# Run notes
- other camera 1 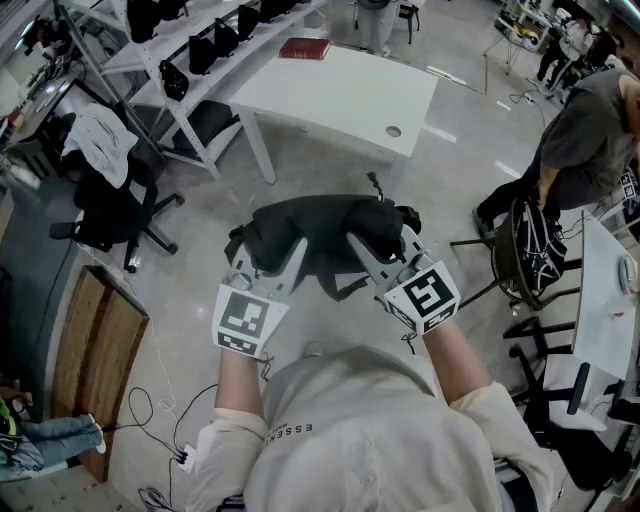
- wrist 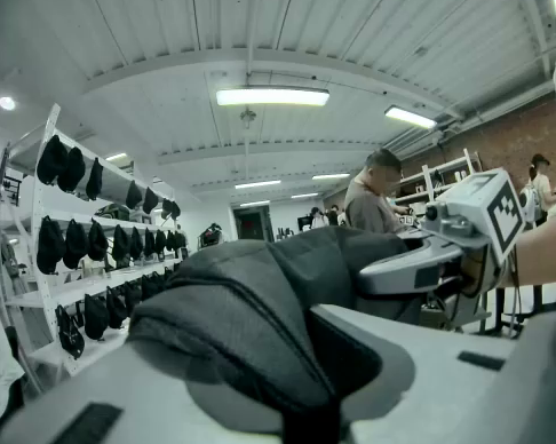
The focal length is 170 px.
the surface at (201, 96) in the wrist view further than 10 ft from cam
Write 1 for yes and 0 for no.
0
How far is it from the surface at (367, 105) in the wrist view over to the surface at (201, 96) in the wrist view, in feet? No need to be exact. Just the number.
8
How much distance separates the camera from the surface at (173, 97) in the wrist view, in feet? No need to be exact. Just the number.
6
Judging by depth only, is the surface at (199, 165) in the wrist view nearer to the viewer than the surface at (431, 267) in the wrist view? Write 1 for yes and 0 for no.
0
